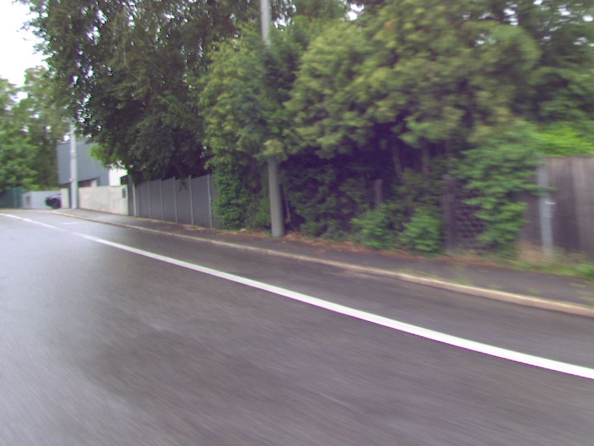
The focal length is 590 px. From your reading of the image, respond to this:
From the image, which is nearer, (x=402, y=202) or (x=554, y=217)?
(x=554, y=217)

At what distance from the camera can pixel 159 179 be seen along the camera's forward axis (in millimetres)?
25549

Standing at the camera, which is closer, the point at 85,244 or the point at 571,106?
the point at 571,106

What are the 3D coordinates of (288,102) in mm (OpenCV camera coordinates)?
(-179, -2712, 13652)

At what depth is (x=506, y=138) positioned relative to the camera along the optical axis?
33.9 feet

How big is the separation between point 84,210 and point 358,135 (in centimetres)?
3073

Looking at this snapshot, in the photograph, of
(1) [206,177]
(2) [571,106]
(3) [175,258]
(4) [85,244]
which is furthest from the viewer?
(1) [206,177]

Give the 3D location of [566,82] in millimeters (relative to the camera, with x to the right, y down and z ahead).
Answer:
(5356, -2695, 11004)

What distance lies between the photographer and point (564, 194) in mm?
8826

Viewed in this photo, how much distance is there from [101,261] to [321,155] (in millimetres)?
5706

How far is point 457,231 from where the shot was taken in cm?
1081

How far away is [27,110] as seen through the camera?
62.8 metres

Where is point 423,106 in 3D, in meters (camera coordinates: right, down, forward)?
(2.27, -2.02, 10.22)

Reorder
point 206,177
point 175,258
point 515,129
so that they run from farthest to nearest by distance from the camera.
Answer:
point 206,177 > point 175,258 > point 515,129

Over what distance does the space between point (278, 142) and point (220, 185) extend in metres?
5.45

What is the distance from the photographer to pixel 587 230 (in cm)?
851

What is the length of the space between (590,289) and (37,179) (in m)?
61.4

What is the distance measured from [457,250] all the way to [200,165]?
1308 centimetres

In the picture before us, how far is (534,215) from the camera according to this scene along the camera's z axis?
370 inches

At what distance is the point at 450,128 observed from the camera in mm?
9974

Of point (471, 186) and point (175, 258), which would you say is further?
point (175, 258)

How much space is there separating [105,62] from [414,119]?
12105 mm

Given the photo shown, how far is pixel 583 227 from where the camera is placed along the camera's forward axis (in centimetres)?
861
